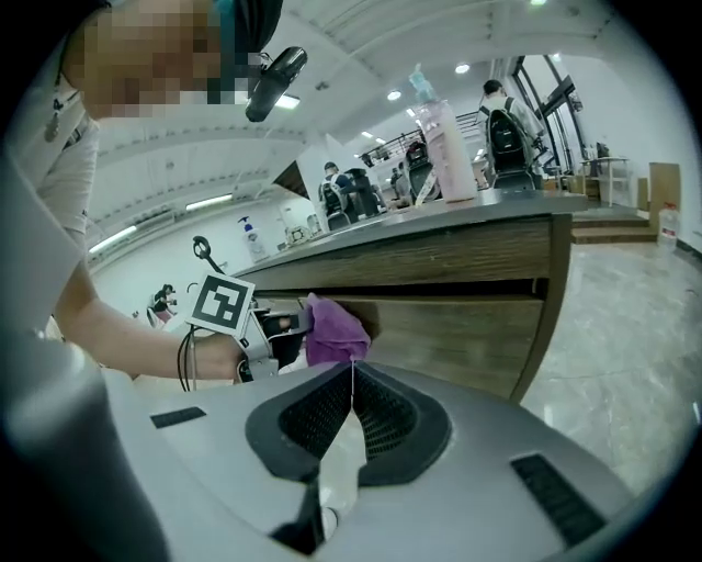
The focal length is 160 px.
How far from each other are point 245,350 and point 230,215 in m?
5.683

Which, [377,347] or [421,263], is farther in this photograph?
[377,347]

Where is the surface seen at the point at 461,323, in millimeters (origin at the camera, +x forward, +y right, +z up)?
(172, 127, -50)

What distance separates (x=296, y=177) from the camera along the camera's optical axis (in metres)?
4.021

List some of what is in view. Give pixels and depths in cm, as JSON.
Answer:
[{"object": "cabinet door", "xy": [462, 336], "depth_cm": 17.8}, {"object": "cloth", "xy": [332, 330], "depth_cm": 23.5}]

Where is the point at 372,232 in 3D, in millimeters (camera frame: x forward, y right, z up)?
(181, 22, 54)

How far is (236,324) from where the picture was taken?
15.2 cm

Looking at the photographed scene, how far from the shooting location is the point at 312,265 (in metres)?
0.267

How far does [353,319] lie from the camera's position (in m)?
0.243

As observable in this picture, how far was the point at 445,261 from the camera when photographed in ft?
0.498

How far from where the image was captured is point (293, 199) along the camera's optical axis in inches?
212.36

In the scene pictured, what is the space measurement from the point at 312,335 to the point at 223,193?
4719mm

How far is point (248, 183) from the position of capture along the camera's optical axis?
346.1cm

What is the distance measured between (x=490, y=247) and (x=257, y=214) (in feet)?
19.741

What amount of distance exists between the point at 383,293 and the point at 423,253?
3.41 inches

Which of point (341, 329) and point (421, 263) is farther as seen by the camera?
point (341, 329)

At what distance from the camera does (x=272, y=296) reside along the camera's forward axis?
0.429 meters

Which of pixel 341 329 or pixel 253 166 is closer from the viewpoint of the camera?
pixel 341 329
